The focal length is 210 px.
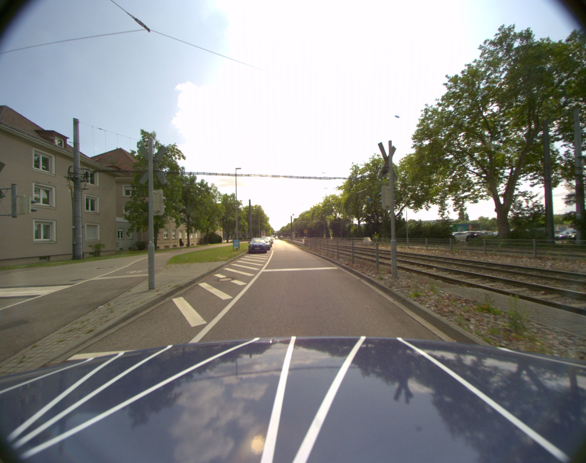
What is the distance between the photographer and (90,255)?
21.9 metres

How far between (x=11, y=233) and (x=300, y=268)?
858 inches

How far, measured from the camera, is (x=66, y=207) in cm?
1939

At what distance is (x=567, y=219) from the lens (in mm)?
17418

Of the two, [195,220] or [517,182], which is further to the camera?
[195,220]

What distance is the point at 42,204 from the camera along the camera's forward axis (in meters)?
17.5

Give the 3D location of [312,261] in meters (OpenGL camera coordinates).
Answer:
(1.26, -1.93, -14.48)

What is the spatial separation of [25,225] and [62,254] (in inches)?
148

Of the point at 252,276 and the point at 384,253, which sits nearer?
the point at 252,276

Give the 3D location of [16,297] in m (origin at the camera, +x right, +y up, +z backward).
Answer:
(-8.54, -1.95, -6.33)

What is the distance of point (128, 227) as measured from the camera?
32.2 metres

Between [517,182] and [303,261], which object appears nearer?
[303,261]

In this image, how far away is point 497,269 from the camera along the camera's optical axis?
988 cm

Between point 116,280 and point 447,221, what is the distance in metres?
34.7

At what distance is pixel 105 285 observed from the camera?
763cm

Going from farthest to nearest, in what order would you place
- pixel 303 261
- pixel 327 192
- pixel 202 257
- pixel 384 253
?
pixel 384 253, pixel 327 192, pixel 202 257, pixel 303 261

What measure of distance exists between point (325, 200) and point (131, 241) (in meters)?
60.3

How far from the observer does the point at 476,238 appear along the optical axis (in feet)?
91.5

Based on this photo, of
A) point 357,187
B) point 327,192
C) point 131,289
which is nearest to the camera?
point 131,289

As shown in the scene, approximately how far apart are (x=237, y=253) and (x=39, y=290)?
40.6 feet

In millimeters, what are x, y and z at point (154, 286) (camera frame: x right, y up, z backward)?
(-4342, -1629, -6376)

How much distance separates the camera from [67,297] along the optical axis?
244 inches

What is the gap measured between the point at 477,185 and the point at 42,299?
39.1 meters
